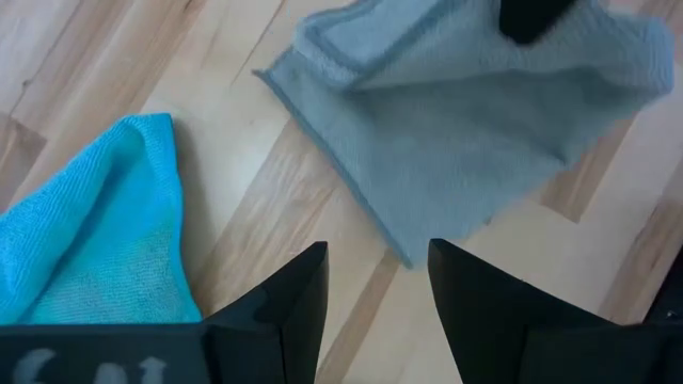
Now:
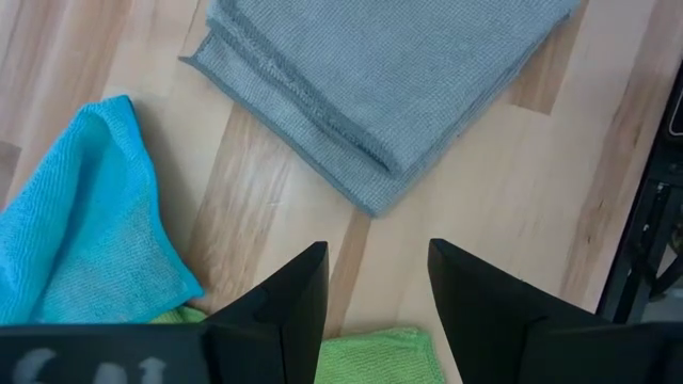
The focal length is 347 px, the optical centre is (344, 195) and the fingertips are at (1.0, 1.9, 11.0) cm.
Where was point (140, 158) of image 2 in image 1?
[170, 181]
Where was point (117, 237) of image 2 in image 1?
[130, 258]
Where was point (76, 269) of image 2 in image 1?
[79, 281]
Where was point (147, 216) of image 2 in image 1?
[167, 243]
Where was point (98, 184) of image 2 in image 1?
[120, 196]
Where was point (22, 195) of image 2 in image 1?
[42, 195]
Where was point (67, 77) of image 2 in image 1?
[112, 80]
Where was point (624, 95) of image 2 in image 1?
[649, 220]
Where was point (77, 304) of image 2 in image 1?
[73, 318]
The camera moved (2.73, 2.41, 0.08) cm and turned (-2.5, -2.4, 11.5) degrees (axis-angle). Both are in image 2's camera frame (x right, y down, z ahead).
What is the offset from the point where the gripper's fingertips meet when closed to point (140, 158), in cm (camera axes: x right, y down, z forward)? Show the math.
Same point in image 1: (170, 181)
Lens distortion: small
Without the rotation = (170, 181) rotated by (2.5, 2.4, -11.5) degrees = (187, 199)
Shift in x = 187 - 140 = 47 px
Pixels from centre = 187 - 344 = -157 px
Depth = (focal length · move right - pixels from centre · move ahead) / shift = (347 · 2.73 - (-157) · 0.08) / 47 = (947.31 - (-12.56)) / 47 = 959.87 / 47 = 20.4 cm
Right of the camera = (x - centre x) · depth / focal length = (140 - 344) · 20.4 / 347 = -12.0 cm
Down from the camera = (y - centre y) · depth / focal length = (158 - 195) · 20.4 / 347 = -2.2 cm
Offset = (right, down, depth) - fingertips = (-12.0, -2.2, 20.4) - (1.0, 1.9, 11.0) = (-13.0, -4.1, 9.4) cm
Is that point where the fingertips would close? no
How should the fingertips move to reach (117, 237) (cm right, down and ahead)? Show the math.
Same point in image 1: (130, 258)
Lens distortion: small
Without the rotation = (130, 258) rotated by (2.5, 2.4, -11.5) degrees = (166, 280)
Shift in x = 166 - 117 = 49 px
Pixels from centre = 166 - 344 = -178 px
Depth = (focal length · move right - pixels from centre · move ahead) / shift = (347 · 2.73 - (-178) · 0.08) / 49 = (947.31 - (-14.24)) / 49 = 961.55 / 49 = 19.6 cm
Right of the camera ≈ -13.0 cm
Down from the camera ≈ 2.4 cm
Offset = (right, down, depth) - fingertips = (-13.0, 2.4, 19.6) - (1.0, 1.9, 11.0) = (-14.0, 0.5, 8.6) cm
Is that point where the fingertips would close? no
